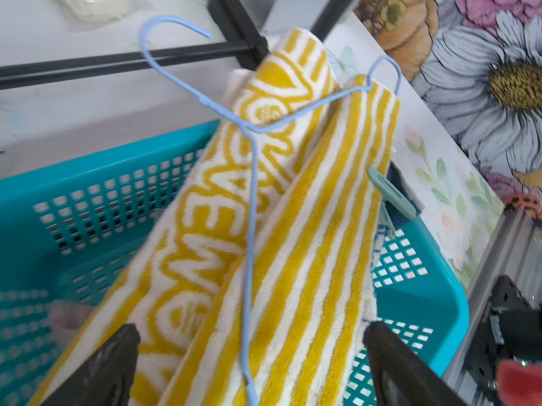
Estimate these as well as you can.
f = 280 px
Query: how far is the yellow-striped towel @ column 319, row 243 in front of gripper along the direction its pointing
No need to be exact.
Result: 3 inches
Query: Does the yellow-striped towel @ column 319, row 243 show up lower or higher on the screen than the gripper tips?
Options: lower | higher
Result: higher
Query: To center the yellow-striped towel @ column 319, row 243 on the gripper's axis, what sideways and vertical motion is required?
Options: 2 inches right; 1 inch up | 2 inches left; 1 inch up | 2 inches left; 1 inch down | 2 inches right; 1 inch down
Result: 2 inches right; 1 inch down
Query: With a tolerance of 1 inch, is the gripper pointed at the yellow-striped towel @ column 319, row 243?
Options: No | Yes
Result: No
